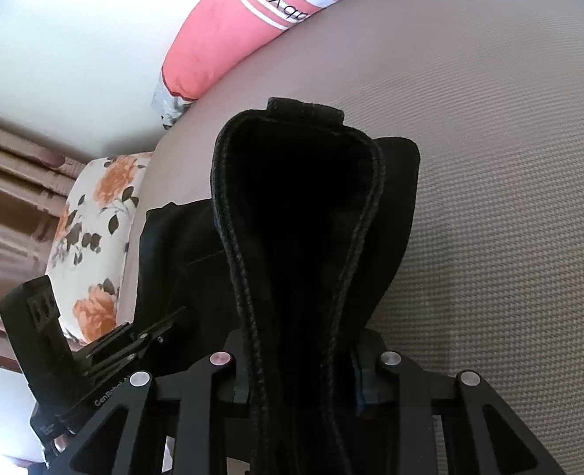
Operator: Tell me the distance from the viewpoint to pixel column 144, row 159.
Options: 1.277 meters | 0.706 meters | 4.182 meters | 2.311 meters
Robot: 0.706 meters
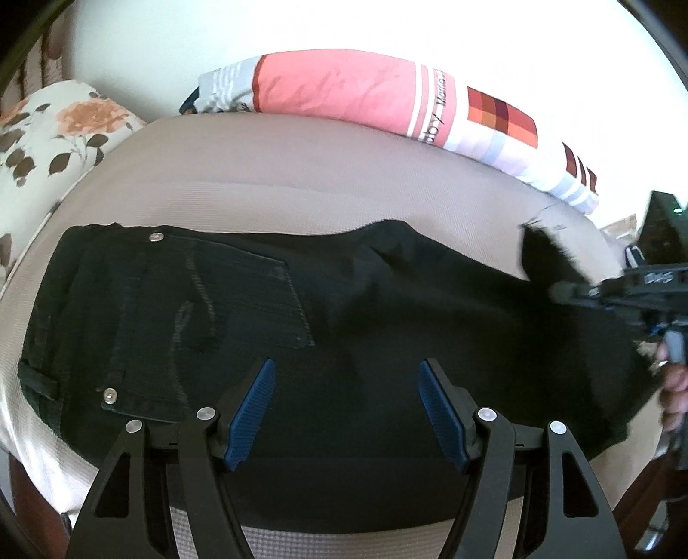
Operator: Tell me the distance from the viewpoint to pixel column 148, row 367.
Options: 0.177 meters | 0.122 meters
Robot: 0.122 meters
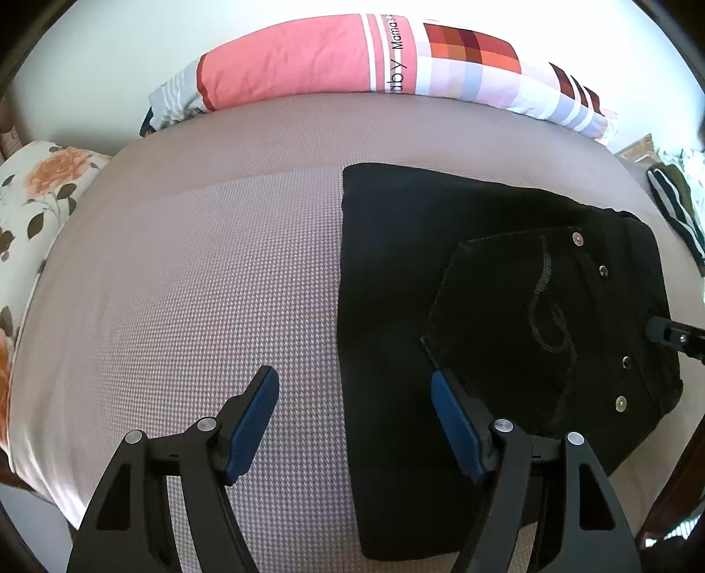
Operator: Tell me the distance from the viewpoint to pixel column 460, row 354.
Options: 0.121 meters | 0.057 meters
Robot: 0.121 meters
